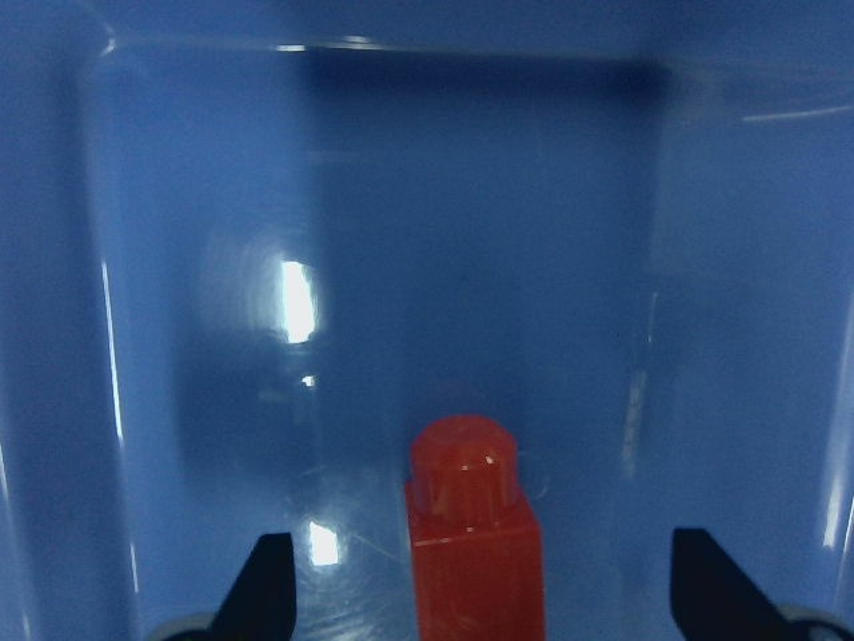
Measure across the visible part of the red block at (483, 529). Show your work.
True size ≈ 2.9 cm
Edge pixels: (410, 536), (538, 524)
Size in the image = √((538 - 410)² + (536 - 524)²) = 129 px
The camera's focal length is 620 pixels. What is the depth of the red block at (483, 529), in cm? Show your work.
Depth = focal length · true size / size in the image = 620 · 2.9 / 129 = 13.9 cm
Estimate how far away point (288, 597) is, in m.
0.121
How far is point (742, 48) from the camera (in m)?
0.149
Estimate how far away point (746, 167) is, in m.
0.157
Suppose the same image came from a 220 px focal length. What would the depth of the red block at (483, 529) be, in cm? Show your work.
Depth = focal length · true size / size in the image = 220 · 2.9 / 129 = 4.9 cm
